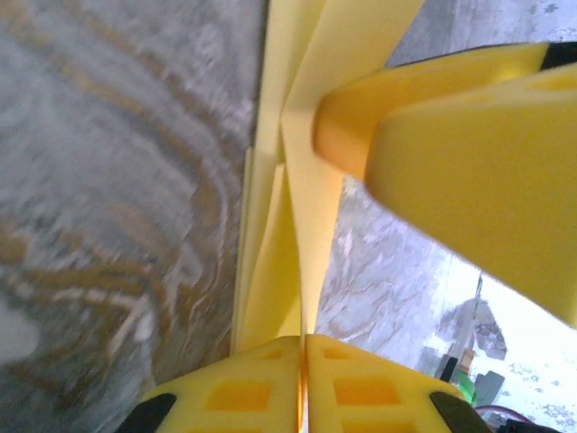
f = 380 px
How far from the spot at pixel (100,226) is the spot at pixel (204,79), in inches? approx. 1.1 in
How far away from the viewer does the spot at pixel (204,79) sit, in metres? approx. 0.062 m
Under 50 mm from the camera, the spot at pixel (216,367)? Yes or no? no
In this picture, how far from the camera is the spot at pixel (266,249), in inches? approx. 3.3 in
